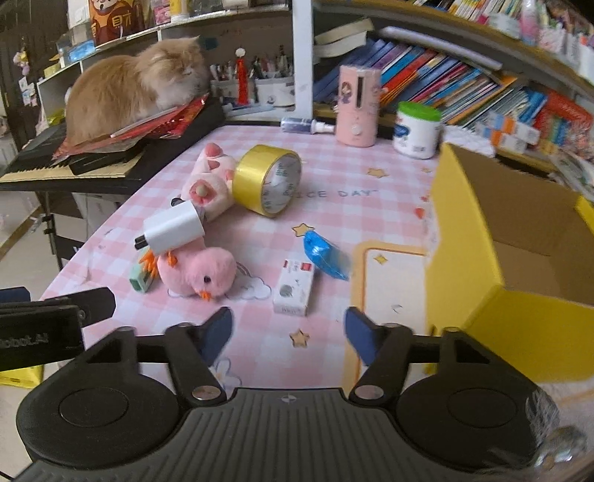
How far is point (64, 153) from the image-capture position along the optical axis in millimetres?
525

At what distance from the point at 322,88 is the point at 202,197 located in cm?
48.8

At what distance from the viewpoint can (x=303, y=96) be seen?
0.556 metres

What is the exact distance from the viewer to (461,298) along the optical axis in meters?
0.161

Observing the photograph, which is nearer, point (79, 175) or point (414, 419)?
point (414, 419)

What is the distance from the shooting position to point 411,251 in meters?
0.304

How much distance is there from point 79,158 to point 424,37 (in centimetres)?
80.3

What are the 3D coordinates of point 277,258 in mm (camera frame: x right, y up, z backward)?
(-10, -13, -300)

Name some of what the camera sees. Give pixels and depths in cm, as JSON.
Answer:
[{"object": "open yellow cardboard box", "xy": [493, 315], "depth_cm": 12.8}, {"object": "pink plush chick", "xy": [201, 273], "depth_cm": 23.6}, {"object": "small white box", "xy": [294, 287], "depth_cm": 25.1}, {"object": "gold tape roll", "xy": [267, 179], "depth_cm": 32.3}]

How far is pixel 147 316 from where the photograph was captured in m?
0.243

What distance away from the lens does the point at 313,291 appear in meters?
0.266

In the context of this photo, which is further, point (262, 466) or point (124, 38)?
point (124, 38)

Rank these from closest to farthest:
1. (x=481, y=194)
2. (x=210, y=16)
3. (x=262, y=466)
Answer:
(x=262, y=466), (x=481, y=194), (x=210, y=16)

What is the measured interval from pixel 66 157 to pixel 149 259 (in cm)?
48.0

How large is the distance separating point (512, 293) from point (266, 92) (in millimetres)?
800

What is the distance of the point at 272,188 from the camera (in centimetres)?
33.2

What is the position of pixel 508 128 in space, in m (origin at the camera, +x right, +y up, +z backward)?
(0.544, 0.290, -0.470)

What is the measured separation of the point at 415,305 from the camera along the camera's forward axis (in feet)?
0.813
